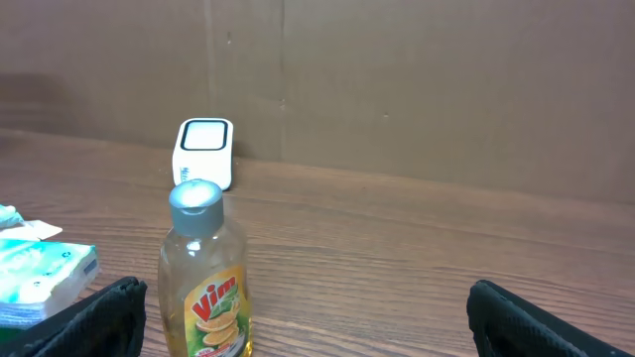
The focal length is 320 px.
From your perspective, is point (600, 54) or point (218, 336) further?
point (600, 54)

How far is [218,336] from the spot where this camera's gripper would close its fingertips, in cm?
16.4

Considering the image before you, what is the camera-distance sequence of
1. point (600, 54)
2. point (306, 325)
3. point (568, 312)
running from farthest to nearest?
point (600, 54) → point (568, 312) → point (306, 325)

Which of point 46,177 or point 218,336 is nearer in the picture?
point 218,336

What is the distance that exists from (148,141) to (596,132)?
2.781 feet

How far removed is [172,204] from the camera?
0.191 meters

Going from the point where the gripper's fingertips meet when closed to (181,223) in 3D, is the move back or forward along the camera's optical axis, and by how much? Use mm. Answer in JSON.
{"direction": "forward", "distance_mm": 99}

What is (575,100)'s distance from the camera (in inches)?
20.24

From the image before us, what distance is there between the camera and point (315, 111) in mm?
602

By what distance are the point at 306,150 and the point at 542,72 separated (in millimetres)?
417

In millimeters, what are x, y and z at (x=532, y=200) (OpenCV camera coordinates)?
(384, 42, 563)

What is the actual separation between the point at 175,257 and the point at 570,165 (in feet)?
2.113

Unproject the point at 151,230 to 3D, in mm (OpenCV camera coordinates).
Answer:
(-215, 70, 422)

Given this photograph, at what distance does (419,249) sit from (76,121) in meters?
0.765

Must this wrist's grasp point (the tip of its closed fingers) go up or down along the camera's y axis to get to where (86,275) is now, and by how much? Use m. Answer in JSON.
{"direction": "down", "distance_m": 0.033}

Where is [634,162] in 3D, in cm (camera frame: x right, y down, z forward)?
(53.6, -2.5, 53.5)

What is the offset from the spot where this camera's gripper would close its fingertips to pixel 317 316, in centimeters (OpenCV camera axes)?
(0.3, 10.2, 21.9)

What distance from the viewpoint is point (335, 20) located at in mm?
534

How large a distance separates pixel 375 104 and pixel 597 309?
1.341 feet

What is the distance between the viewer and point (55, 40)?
2.122 ft

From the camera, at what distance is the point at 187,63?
0.613 m

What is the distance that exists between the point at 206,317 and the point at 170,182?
1.267ft

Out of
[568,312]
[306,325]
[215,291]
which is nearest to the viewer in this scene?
[215,291]

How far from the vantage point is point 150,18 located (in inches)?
23.28

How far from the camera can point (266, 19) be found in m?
0.554

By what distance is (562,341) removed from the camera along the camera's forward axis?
61mm

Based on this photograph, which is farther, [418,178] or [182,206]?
[418,178]
